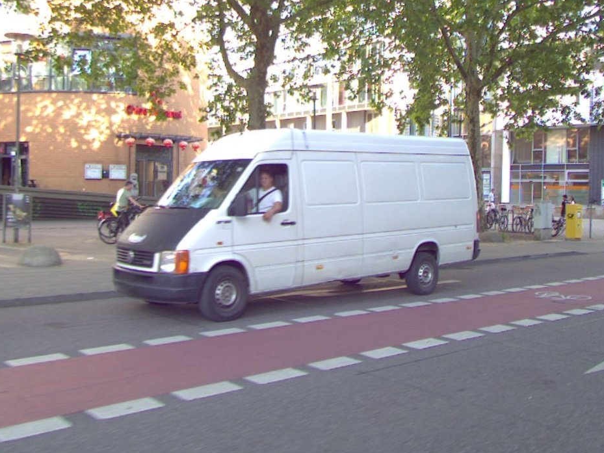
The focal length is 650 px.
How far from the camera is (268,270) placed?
27.9 ft

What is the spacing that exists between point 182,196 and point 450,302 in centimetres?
414

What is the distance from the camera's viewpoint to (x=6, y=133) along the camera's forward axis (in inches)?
1462

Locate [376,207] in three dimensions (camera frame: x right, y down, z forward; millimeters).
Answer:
(1122, -292, 9847)

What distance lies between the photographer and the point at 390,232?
10067mm

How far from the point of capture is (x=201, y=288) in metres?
7.88

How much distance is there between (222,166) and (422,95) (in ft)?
77.7

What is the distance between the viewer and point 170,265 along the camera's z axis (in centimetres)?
780

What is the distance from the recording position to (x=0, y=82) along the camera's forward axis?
3769cm

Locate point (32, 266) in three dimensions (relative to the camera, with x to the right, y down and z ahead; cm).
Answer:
(-483, 69, 1140)

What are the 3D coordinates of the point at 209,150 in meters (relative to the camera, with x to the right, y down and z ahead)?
(-1.35, -1.07, 9.30)

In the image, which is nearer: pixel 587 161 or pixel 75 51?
pixel 75 51

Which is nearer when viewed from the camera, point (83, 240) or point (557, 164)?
point (83, 240)

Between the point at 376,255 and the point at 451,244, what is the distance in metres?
1.90

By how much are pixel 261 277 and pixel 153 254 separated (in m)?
1.43

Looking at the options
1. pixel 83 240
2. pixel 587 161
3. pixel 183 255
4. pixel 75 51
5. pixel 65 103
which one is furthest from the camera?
pixel 587 161

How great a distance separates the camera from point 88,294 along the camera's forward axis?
31.2ft

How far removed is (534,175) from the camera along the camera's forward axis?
56132mm

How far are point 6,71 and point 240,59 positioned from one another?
71.1 feet

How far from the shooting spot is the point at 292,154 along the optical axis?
881 centimetres

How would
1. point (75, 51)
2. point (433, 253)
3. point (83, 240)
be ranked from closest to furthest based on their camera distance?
point (433, 253) < point (83, 240) < point (75, 51)

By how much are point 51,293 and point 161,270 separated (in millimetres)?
2322

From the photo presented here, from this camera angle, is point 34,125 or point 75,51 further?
point 34,125
